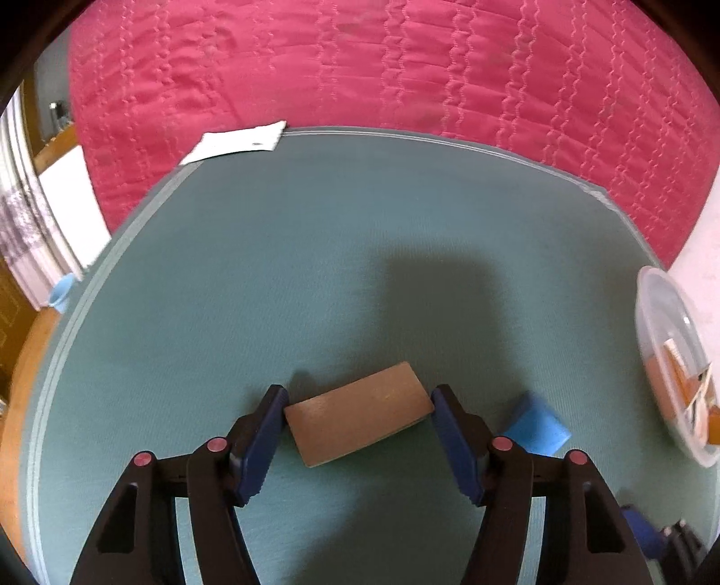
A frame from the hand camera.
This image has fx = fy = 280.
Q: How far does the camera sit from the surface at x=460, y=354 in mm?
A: 148
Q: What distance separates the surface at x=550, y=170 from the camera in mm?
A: 353
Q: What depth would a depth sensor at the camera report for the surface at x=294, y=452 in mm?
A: 114
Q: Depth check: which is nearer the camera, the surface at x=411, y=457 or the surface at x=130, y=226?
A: surface at x=411, y=457
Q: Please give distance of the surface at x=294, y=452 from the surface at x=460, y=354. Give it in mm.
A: 101
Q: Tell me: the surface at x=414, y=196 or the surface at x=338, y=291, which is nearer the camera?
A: surface at x=338, y=291
